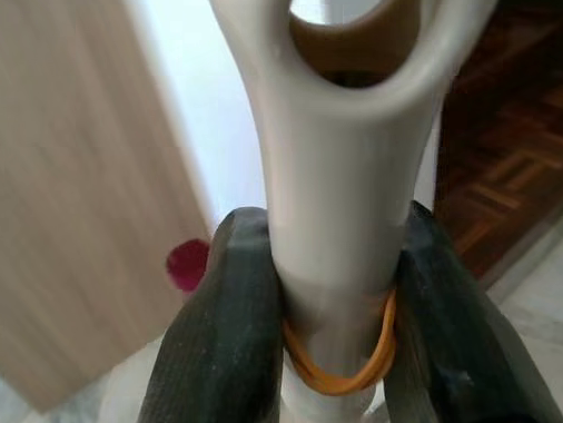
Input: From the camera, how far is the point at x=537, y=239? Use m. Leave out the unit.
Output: 0.936
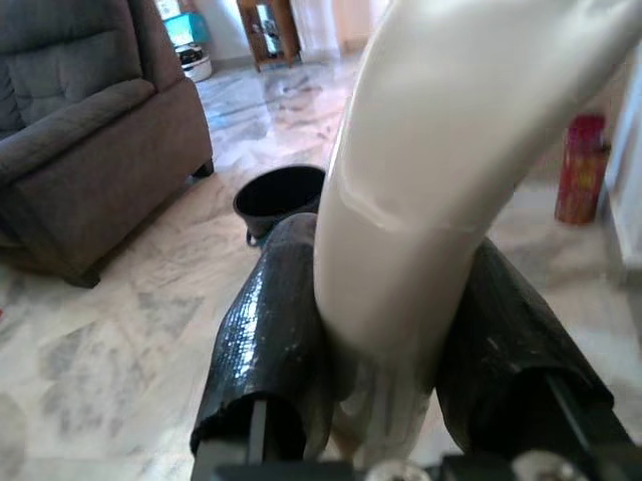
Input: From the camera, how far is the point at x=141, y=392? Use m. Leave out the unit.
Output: 1.068
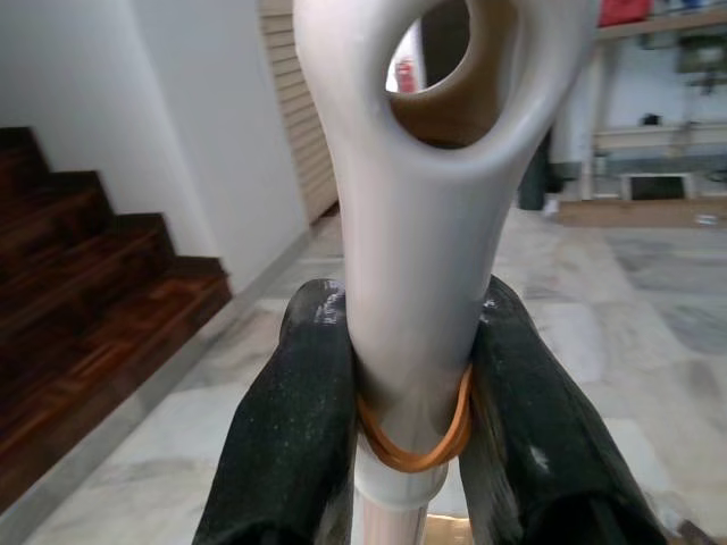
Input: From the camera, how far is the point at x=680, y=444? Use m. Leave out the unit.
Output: 1.001
